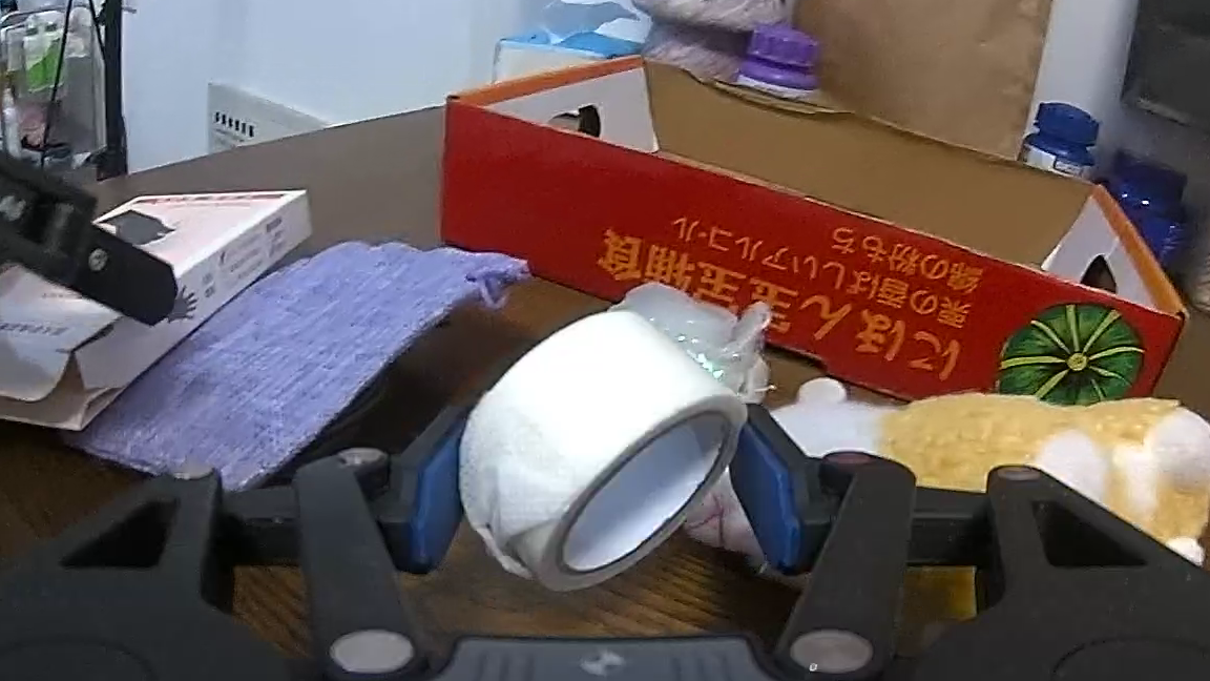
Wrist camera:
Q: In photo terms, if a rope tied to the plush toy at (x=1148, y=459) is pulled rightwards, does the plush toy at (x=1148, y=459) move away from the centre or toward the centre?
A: Away from the centre.
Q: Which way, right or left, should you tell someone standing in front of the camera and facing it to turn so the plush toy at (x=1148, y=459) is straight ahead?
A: Left.
